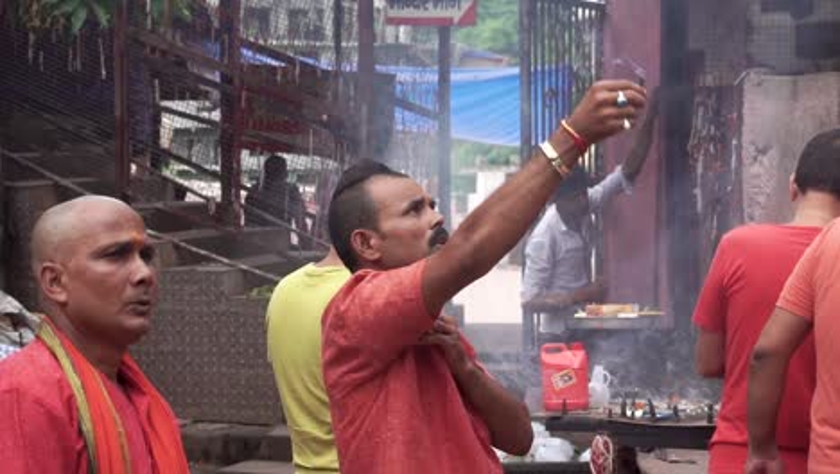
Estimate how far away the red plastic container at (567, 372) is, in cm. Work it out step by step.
Edges: (564, 342), (564, 411)
Physical span ≈ 30.6 cm
Span in the image = 411 - 342 = 69 px
Focal length ≈ 1480 px
Distance from the camera = focal length × physical span / span in the image = 1480 × 30.6 / 69 = 656.3 cm
